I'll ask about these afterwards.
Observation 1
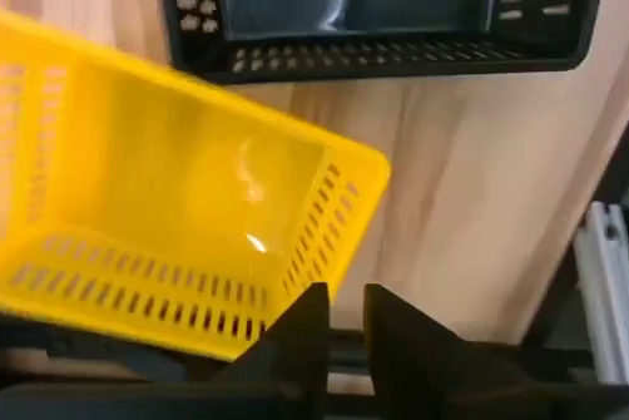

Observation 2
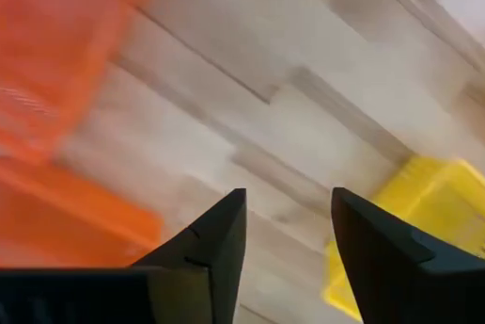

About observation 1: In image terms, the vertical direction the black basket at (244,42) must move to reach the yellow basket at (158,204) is down.
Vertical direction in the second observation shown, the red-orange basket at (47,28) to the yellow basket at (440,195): down.
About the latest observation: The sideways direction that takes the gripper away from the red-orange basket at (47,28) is right.
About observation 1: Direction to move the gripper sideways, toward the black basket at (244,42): left.
